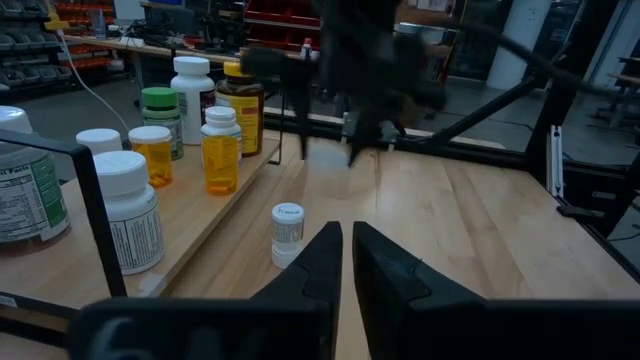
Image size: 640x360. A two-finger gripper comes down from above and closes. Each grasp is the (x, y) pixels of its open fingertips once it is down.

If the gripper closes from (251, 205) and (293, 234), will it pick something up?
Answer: No

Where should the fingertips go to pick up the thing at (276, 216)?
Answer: [[261, 233], [312, 235]]

